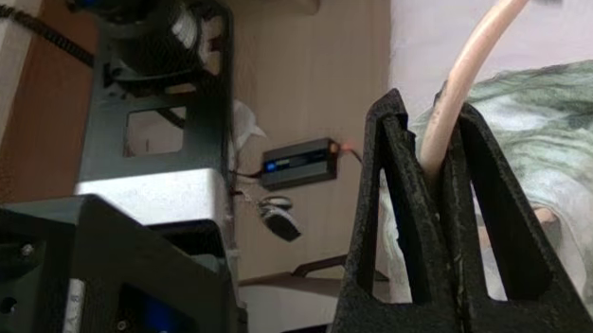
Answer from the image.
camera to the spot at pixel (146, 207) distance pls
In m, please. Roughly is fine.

About 0.58 m

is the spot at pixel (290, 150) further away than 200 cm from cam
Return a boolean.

False

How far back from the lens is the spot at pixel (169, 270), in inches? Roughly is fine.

About 18 in

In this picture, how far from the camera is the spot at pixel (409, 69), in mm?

About 876 mm

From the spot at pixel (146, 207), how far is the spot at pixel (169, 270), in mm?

About 145 mm

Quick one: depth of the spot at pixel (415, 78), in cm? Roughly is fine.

About 86 cm

